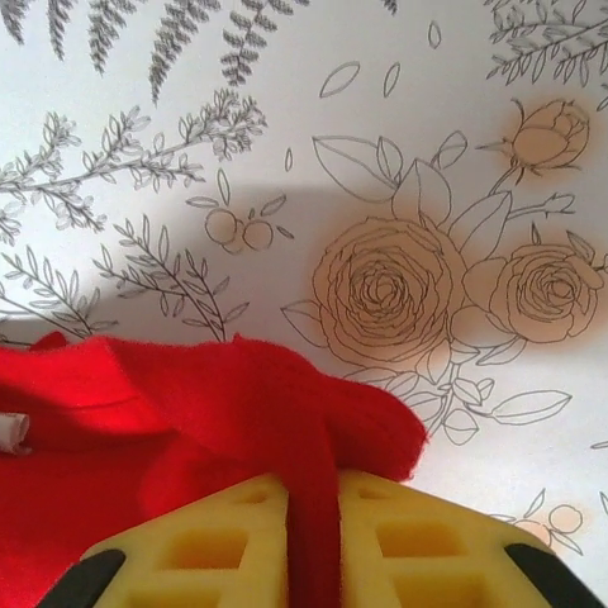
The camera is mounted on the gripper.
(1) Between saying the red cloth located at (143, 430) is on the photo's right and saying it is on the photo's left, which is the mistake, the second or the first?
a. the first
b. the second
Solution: a
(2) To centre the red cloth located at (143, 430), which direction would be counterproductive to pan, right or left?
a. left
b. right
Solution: b
